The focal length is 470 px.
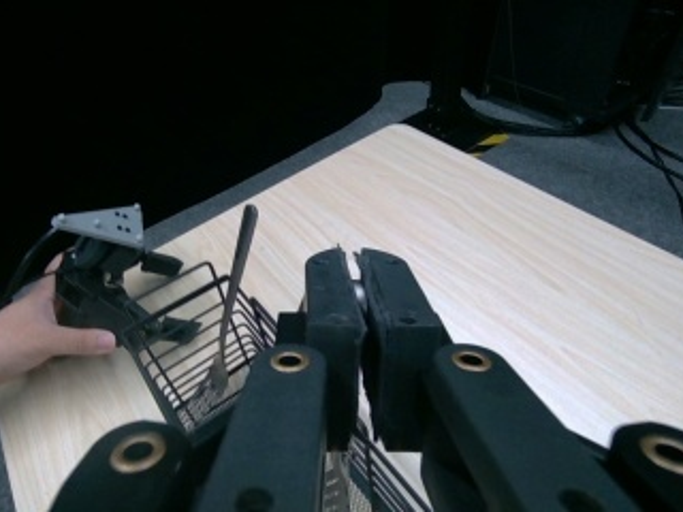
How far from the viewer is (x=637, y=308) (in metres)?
0.435

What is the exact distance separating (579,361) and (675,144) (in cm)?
160.4

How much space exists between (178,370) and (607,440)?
1.167 ft

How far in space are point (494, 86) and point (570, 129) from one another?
1.079ft

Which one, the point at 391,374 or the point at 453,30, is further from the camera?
the point at 453,30

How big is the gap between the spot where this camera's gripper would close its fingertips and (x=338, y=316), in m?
0.033

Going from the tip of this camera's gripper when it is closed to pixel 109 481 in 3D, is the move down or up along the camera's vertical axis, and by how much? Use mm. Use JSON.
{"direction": "down", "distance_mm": 18}

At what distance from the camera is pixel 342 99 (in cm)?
158.5

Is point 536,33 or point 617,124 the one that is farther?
point 617,124

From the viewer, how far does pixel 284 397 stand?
0.062 metres

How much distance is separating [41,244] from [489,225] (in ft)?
1.472

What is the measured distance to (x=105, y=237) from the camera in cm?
36.8

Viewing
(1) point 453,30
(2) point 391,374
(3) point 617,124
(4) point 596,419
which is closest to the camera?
(2) point 391,374

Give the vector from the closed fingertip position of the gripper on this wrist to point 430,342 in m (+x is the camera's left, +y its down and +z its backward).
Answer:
(-0.013, 0.008, 0.035)

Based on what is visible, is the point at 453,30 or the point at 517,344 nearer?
the point at 517,344

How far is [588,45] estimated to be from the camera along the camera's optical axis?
151.6cm

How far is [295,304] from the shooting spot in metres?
0.470

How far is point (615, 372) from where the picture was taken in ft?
1.287

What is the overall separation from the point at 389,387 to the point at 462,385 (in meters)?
0.016

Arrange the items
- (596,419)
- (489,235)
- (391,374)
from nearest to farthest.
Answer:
(391,374) < (596,419) < (489,235)

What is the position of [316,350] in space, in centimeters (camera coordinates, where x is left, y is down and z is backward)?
(0.4, 1.5, -7.4)

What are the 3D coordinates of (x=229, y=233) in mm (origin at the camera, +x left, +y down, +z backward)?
(136, -27, -556)

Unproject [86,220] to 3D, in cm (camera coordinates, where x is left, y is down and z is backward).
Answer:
(20.8, -2.9, -36.5)

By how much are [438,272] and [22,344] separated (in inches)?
15.15

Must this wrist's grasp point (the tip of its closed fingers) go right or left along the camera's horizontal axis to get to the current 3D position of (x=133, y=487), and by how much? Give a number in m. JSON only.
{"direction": "left", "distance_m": 0.024}

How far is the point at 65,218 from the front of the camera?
0.356m

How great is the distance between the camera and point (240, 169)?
143.7 centimetres
